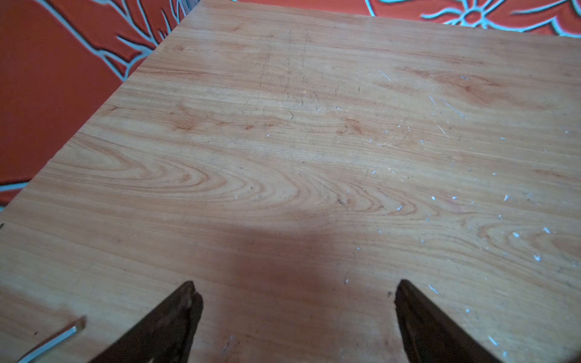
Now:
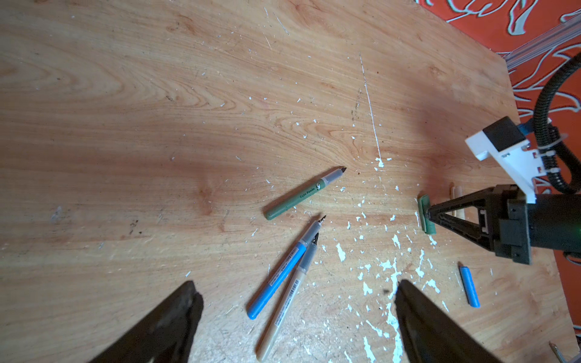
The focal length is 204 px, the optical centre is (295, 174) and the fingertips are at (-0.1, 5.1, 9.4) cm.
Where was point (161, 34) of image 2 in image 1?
[332, 138]
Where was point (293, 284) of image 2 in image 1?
out of view
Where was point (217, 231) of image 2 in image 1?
out of view
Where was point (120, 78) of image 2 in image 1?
[297, 184]
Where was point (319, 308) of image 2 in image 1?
out of view
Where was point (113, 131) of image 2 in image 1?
[287, 240]
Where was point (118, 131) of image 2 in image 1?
[292, 241]
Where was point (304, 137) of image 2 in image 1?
[537, 259]
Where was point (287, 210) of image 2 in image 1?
out of view
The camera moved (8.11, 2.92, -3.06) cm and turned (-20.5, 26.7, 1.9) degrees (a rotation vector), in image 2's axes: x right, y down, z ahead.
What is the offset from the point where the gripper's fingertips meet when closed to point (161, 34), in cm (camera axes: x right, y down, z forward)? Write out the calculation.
Match in image 1: (332, 138)
Lens distortion: small
Without the rotation = (332, 138) rotated by (20.5, -26.7, -1.9) degrees = (229, 50)
Disparity in x = 229 - 161 = 68 px
Pixels from centre = 229 - 295 = -66 px
Depth = (focal length × move right - pixels from centre × move ahead) / disparity = (204 × 8.11 - (-66) × (-3.06)) / 68 = (1654.44 - 201.96) / 68 = 1452.48 / 68 = 21.4 cm
Right of the camera ≈ -14.1 cm
Down from the camera ≈ -13.8 cm
Offset = (right, down, depth) - fingertips = (-14.1, -13.8, 21.4) - (-0.1, 5.1, 9.4) = (-14.0, -18.9, 12.0) cm
Would closing now pinch that exact spot? no
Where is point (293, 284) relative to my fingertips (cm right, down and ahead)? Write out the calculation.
Match in image 1: out of view, so can't triangulate
Depth by eye ≈ 21.0 cm
Right of the camera ≈ -0.1 cm
Down from the camera ≈ 10.6 cm
Offset = (right, down, depth) - fingertips = (-0.1, 10.6, 21.0) - (-0.1, 5.1, 9.4) = (0.0, 5.5, 11.6) cm
Would closing now pinch that exact spot? no
